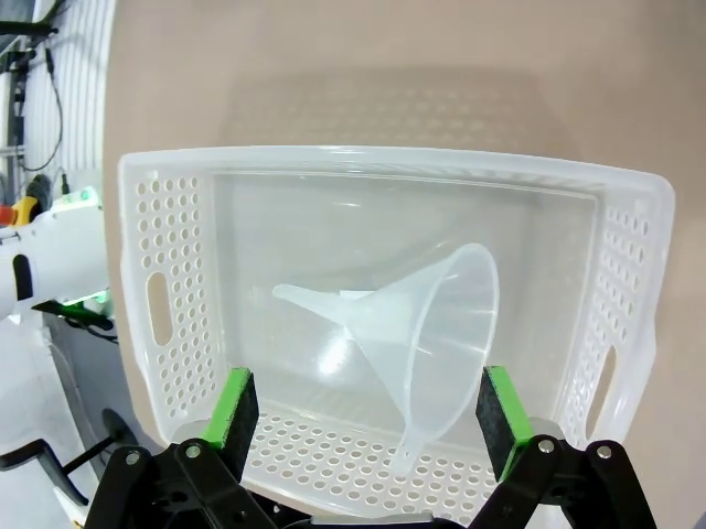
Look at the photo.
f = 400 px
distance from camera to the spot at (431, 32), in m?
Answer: I'd estimate 0.202 m.
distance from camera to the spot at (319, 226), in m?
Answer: I'd estimate 0.258 m.
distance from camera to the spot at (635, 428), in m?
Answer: I'd estimate 0.213 m.
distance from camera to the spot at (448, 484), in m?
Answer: I'd estimate 0.234 m.
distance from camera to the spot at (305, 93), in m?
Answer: I'd estimate 0.238 m.
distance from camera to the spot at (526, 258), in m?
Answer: I'd estimate 0.217 m.
